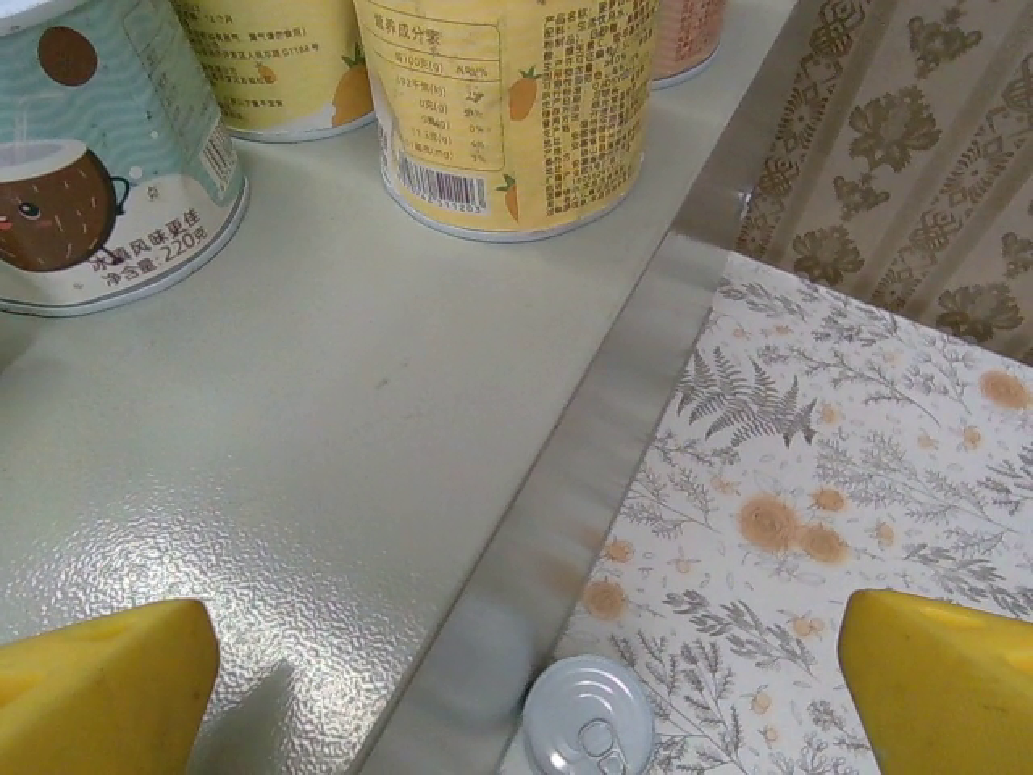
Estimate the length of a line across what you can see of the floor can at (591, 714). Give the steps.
Physical size ≈ 7.5 cm
Edges: (522, 714), (652, 714)
Size in pixels = 652 − 522 = 130 px
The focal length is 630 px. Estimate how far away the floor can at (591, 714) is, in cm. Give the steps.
Depth = focal length × physical size ÷ size in pixels = 630 × 7.5 ÷ 130 = 36.3 cm
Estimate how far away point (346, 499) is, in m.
0.12
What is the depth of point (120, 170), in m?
0.13
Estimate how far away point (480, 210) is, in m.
0.15
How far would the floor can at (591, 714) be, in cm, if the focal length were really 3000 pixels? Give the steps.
Depth = focal length × physical size ÷ size in pixels = 3000 × 7.5 ÷ 130 = 173.1 cm
